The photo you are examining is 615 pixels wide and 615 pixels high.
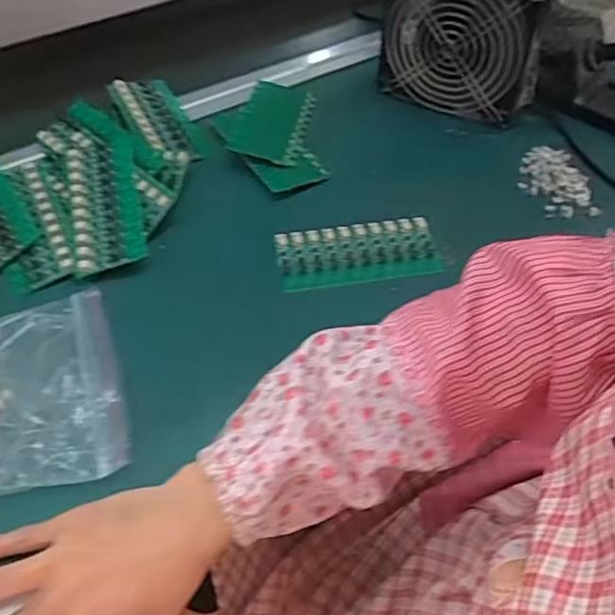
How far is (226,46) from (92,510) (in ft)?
2.04

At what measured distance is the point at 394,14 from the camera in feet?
2.04

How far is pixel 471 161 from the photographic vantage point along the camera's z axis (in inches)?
24.69

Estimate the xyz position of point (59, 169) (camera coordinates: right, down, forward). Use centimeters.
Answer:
(-23.7, -13.1, 59.1)

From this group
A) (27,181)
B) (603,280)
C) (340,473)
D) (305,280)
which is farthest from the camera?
(27,181)

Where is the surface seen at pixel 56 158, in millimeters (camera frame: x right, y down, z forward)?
(-250, -148, 618)

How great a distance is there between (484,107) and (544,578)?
503 millimetres

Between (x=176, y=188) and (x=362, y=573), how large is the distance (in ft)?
1.23

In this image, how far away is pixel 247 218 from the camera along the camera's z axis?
0.57m

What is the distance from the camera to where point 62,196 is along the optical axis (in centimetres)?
57.2

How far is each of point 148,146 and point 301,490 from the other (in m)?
0.38

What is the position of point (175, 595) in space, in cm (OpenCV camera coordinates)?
(-7.7, 16.8, 36.2)

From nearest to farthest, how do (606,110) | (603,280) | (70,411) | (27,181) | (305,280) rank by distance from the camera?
(603,280), (70,411), (305,280), (27,181), (606,110)

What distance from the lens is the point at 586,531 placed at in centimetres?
27.0

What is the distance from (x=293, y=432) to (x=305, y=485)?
0.144 ft

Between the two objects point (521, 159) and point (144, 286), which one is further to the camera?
point (521, 159)

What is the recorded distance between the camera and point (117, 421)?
427mm

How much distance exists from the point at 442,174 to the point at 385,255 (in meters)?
0.13

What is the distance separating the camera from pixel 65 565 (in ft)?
1.18

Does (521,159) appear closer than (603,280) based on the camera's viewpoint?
No

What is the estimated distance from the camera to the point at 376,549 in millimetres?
532

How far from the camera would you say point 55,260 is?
53.0cm
